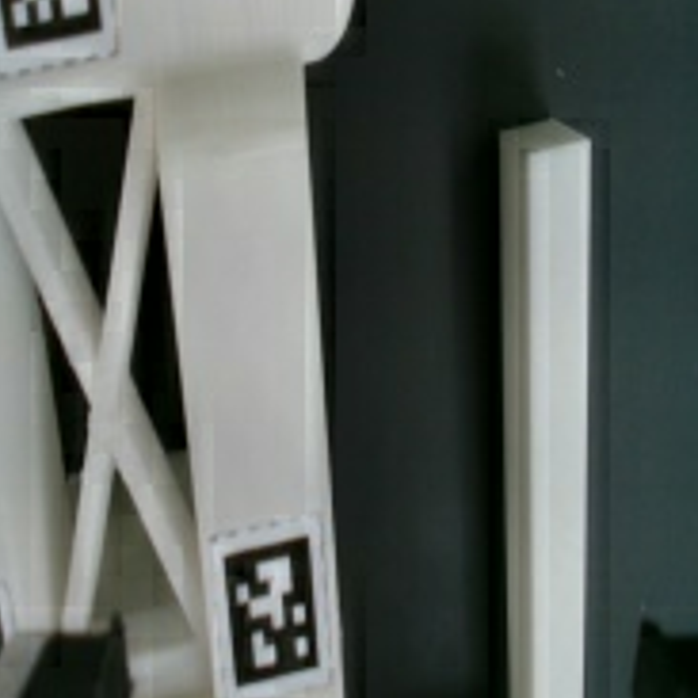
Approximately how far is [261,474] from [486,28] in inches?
5.21

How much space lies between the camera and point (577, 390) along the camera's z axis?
215 millimetres

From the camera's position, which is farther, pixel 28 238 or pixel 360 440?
pixel 360 440

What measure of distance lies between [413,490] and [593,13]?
12.1 centimetres

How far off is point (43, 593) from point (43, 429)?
2.3cm

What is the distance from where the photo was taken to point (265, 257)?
12.9 centimetres

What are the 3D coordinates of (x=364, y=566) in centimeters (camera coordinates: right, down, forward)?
(0.6, 5.1, 25.2)

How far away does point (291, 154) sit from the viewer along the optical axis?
4.90 inches

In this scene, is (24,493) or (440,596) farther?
(440,596)

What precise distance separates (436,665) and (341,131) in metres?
0.137

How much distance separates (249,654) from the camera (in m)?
0.146

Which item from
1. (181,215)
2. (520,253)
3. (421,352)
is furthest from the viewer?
(421,352)

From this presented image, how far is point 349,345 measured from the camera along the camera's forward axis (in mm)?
234

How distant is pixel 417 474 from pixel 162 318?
0.107 metres

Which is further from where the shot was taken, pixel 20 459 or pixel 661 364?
pixel 661 364

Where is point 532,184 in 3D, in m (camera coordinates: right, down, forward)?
(0.060, -0.030, 0.198)

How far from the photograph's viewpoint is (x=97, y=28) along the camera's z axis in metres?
0.124

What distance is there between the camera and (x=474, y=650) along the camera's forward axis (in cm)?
26.5

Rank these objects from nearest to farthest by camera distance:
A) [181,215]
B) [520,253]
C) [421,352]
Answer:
[181,215] < [520,253] < [421,352]

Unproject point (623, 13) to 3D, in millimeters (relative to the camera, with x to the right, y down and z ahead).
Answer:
(99, -68, 220)

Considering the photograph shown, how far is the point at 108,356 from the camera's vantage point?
140 mm

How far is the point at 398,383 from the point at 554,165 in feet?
0.247

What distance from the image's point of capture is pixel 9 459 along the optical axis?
136 millimetres
